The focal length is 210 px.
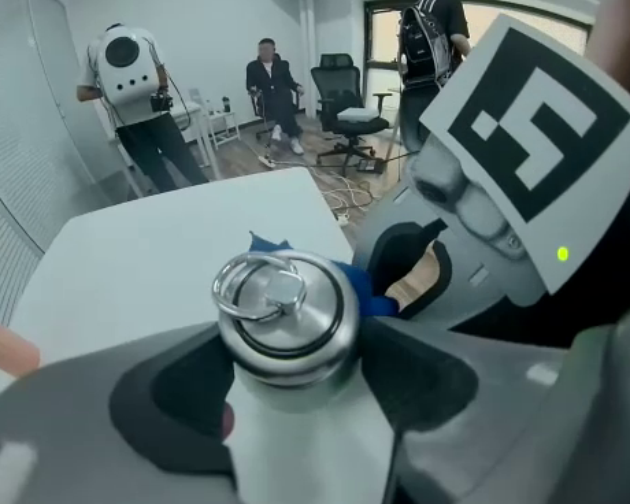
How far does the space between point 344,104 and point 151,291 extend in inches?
77.85

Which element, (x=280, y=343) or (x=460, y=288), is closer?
(x=280, y=343)

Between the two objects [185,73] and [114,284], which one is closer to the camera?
[114,284]

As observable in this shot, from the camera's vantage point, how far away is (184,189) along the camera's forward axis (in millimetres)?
348

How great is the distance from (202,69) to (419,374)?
9.663ft

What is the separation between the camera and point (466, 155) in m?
0.067

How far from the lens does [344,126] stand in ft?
4.919

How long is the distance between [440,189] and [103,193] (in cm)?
211.9

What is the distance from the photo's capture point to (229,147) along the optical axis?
2272 mm

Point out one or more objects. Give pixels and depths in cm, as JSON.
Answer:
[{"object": "bottle", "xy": [284, 311], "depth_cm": 7.6}]

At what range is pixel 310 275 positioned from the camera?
0.087 meters

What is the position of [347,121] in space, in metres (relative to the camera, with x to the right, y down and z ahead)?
(0.290, -1.076, 1.494)

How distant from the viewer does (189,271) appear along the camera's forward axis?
23.1 cm

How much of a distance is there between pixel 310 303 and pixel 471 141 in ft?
0.295

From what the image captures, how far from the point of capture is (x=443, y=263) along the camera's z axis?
11.7cm

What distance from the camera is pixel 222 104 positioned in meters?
2.066

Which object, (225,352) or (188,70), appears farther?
(188,70)

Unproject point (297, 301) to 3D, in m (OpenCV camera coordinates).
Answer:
(-0.006, 0.019, 0.076)
